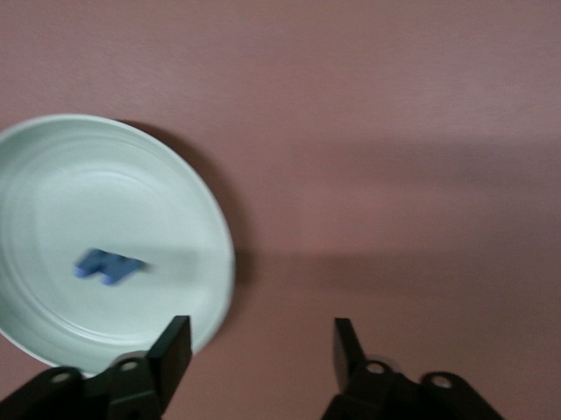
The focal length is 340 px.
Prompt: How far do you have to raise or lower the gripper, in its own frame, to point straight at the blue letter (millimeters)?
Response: up 18 mm

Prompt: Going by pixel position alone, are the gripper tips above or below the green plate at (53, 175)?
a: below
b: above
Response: a

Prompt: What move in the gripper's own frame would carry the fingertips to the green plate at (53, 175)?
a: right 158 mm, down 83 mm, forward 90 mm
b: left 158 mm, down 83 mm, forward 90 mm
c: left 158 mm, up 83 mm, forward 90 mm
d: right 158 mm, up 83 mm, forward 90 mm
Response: c

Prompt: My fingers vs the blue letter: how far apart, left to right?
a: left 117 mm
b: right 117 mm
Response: a

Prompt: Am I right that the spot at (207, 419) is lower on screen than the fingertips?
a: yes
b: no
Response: a

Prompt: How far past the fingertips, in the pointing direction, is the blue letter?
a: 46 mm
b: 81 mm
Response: b

